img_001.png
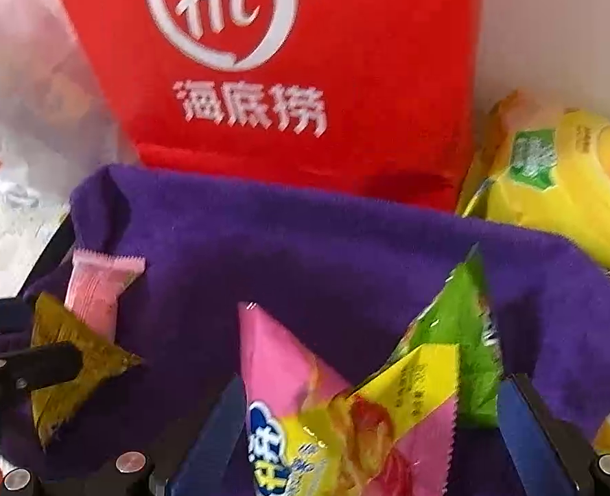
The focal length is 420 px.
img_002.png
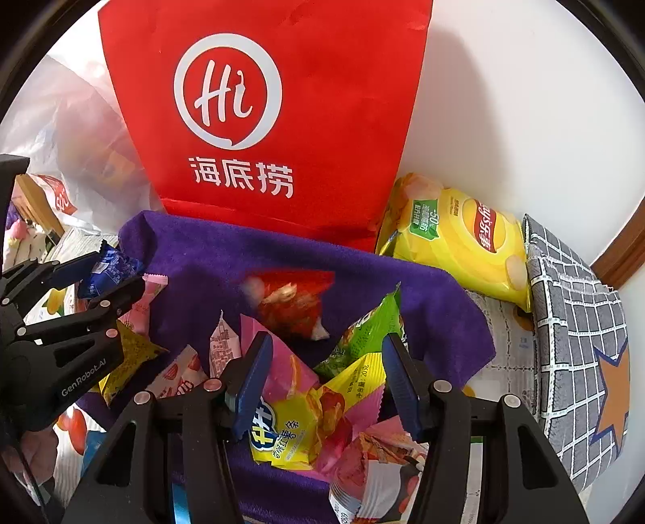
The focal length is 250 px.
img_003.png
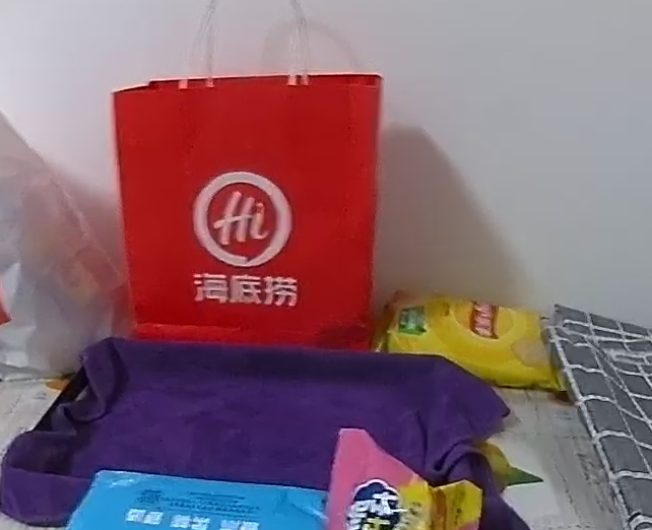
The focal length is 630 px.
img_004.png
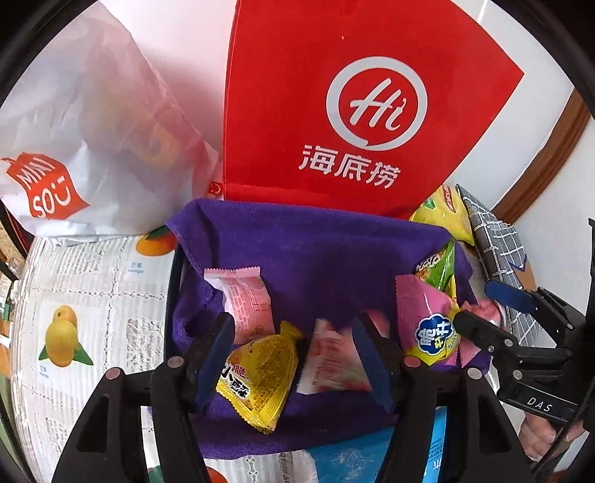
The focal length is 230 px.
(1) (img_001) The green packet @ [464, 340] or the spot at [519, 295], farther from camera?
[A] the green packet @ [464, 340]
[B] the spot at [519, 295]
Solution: B
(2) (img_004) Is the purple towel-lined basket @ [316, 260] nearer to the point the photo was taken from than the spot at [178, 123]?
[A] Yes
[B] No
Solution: B
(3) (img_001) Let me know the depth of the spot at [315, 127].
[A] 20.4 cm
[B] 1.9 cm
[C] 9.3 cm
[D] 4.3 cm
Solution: A
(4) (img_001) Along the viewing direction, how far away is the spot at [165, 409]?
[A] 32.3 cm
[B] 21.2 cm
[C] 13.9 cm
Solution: B
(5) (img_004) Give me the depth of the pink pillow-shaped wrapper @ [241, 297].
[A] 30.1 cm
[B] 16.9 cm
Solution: B
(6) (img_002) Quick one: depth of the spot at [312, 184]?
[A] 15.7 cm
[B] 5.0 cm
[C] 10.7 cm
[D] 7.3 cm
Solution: A
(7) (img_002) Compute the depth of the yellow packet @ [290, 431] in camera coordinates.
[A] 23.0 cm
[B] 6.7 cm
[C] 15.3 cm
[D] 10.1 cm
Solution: D
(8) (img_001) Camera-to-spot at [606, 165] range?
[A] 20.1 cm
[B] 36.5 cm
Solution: A
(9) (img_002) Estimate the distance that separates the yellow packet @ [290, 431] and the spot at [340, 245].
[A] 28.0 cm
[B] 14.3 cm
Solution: B
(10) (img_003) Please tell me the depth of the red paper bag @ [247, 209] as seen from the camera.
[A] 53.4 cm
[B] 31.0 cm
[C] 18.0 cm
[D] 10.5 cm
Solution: A
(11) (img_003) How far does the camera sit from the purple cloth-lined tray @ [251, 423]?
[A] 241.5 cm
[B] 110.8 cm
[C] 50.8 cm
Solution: C
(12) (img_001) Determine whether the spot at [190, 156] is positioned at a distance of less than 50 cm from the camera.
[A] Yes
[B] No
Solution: A
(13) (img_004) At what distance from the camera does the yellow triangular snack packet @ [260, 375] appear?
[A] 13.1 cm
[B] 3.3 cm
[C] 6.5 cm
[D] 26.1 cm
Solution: A
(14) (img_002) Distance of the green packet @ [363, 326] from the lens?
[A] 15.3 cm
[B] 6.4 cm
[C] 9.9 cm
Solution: A
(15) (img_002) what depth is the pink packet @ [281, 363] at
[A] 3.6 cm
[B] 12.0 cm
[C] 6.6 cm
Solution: B
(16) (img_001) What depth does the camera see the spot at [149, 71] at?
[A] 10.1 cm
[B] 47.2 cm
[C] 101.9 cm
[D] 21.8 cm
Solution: D
